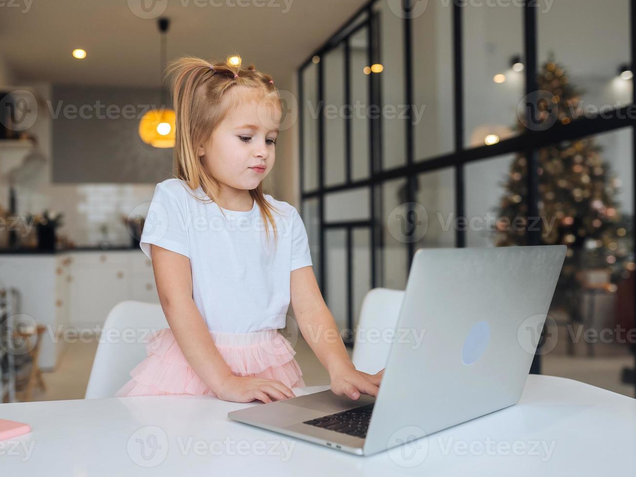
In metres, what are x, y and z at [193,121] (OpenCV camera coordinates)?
(-0.21, -0.20, 1.04)

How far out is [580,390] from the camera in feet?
3.02

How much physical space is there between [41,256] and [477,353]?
13.7 ft

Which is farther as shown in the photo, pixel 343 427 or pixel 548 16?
pixel 548 16

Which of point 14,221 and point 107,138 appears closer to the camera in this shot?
point 14,221

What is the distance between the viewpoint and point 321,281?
5419mm

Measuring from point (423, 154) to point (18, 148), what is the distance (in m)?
3.62

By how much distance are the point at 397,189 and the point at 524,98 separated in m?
1.38

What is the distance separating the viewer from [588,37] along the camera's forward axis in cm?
232

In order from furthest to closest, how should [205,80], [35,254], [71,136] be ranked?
[71,136], [35,254], [205,80]

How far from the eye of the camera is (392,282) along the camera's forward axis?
407 cm

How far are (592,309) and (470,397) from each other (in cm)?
185

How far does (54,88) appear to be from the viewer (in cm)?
620

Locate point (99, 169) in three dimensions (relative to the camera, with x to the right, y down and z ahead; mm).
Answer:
(-2228, -707, 6286)

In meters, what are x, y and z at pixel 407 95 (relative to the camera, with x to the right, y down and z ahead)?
(0.54, -0.86, 3.75)

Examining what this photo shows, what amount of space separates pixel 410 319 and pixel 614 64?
1.98m

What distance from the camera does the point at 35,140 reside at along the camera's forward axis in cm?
557

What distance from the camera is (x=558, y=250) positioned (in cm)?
76

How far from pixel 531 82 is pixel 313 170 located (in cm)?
311

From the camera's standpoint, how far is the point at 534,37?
2.59 metres

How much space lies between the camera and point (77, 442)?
64 cm

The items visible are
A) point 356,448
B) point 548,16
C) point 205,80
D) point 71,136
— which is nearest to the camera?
point 356,448

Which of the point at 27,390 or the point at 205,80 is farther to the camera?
the point at 27,390
